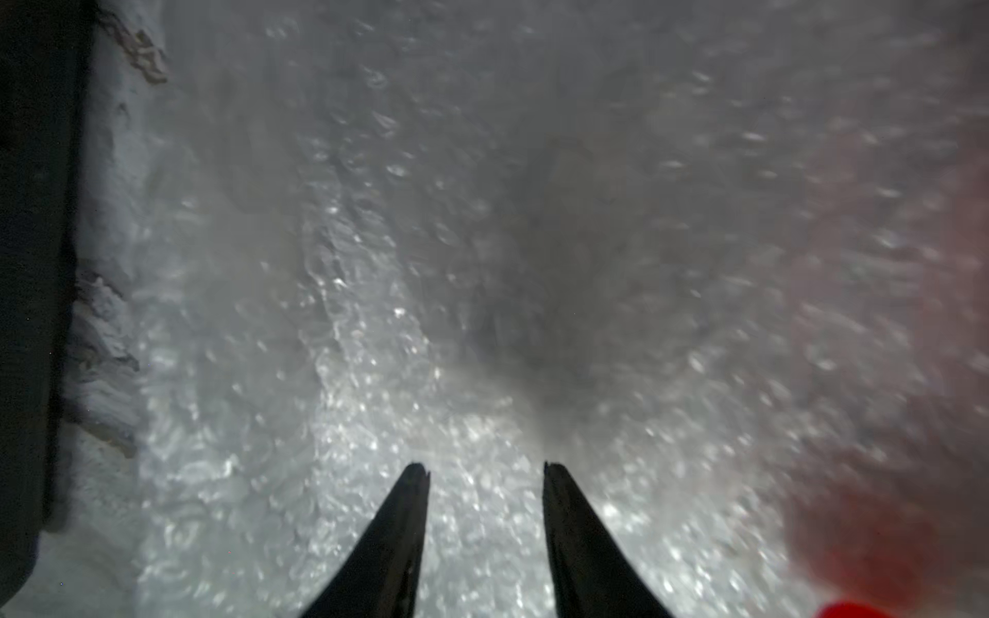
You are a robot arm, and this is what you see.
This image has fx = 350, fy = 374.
Counting only the direction the gripper points, the bubble wrap sheet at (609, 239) is ahead of the jaw tips by 2.7cm.
Centering the claw on the bubble wrap sheet means moving it 3.3cm right and 5.8cm up.
